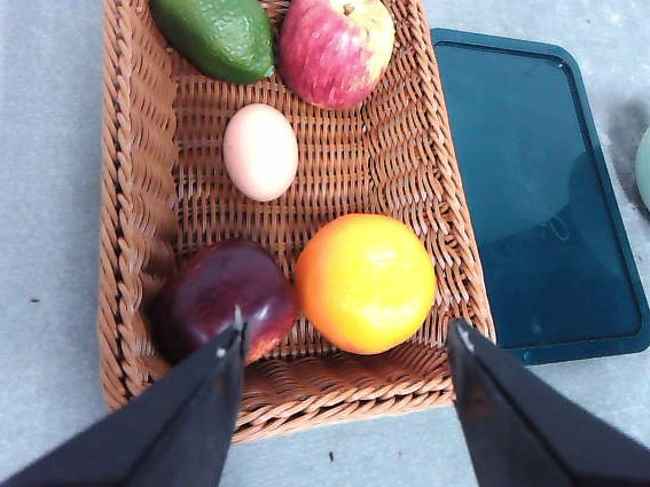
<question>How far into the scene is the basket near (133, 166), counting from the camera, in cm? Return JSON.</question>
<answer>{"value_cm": 25.4}</answer>
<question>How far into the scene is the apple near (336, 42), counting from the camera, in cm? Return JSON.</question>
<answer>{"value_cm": 30.3}</answer>
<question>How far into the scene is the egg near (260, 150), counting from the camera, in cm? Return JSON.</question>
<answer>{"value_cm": 29.4}</answer>
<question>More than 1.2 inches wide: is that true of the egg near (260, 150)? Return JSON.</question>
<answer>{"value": true}</answer>
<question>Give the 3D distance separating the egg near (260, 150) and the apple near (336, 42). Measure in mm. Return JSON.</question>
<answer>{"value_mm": 77}</answer>
